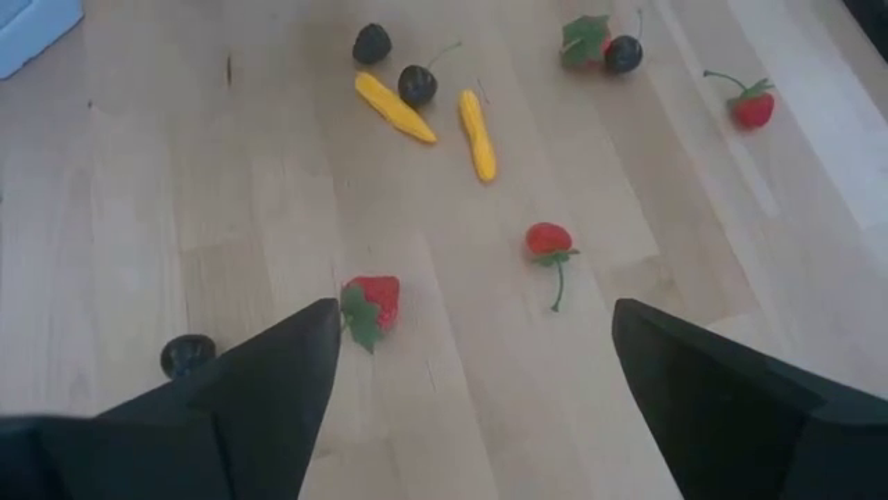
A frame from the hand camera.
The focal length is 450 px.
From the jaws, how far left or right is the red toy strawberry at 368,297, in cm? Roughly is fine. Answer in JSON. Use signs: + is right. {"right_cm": -5}
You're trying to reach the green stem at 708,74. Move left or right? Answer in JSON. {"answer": "right"}
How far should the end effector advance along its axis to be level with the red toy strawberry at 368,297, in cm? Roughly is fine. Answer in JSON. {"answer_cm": 11}
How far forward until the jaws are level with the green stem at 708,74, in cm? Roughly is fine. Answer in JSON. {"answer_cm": 26}
